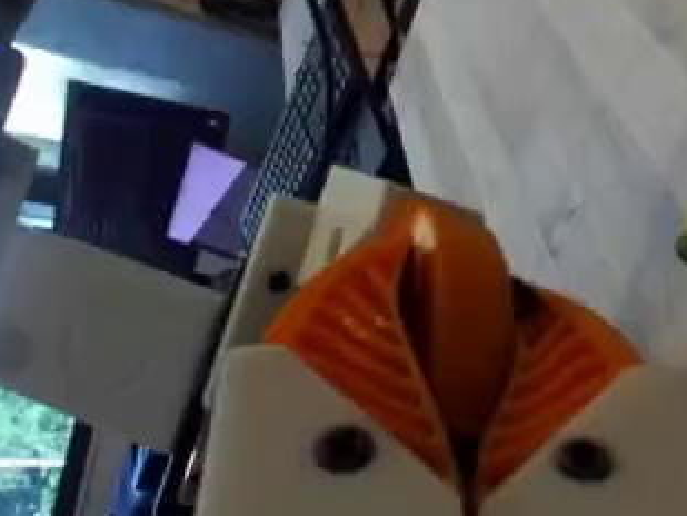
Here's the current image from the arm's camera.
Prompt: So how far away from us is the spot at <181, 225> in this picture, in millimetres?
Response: around 2173 mm

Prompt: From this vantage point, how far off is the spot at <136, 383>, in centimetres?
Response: around 28.9 cm

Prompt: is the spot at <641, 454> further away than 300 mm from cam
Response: no

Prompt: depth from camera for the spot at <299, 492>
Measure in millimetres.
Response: around 135 mm

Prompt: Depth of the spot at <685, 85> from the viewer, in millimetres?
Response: around 366 mm

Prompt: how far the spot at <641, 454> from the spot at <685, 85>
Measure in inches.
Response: around 11.0 in

